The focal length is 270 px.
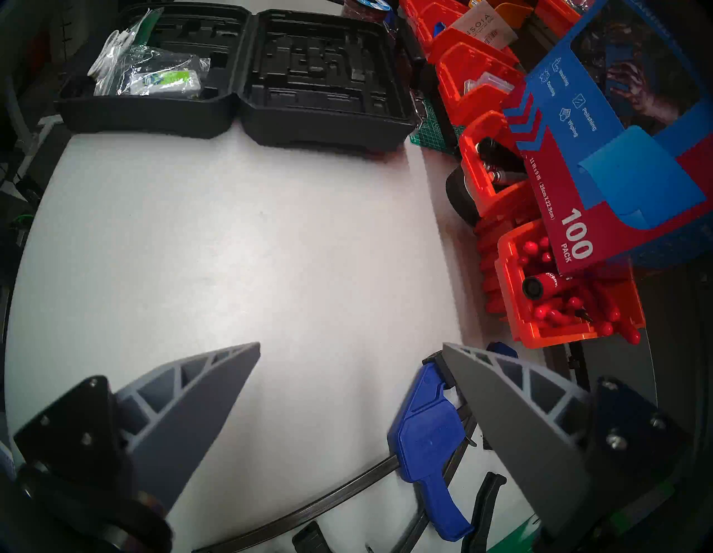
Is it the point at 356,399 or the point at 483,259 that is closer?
the point at 356,399

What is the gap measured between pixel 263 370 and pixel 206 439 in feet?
0.553

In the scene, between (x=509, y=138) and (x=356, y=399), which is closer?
(x=356, y=399)

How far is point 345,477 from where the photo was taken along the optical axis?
0.224 meters

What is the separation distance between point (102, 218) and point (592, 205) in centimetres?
41.7

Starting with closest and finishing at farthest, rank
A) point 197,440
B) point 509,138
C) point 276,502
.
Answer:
1. point 197,440
2. point 276,502
3. point 509,138

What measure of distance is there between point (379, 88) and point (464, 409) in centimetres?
44.8

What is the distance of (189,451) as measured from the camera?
2.55 inches

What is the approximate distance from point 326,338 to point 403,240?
0.163 m

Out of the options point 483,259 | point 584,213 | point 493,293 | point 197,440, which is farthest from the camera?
point 483,259

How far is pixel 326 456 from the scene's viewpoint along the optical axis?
0.225 m

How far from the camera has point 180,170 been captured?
273 mm

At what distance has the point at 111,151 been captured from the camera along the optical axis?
0.251m

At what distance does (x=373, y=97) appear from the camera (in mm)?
380

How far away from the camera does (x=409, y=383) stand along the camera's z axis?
279mm

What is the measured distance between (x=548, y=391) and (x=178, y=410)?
9.6 cm

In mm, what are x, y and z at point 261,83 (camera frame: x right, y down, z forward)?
(-120, -251, 327)

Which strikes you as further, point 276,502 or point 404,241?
point 404,241

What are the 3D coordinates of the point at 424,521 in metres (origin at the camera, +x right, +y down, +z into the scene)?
(0.068, 0.233, 0.217)

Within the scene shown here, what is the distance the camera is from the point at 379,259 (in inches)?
12.66

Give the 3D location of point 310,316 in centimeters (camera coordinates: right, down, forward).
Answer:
(-4.1, 4.2, 26.8)

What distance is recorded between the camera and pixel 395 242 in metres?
0.340

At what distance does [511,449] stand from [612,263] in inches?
7.17
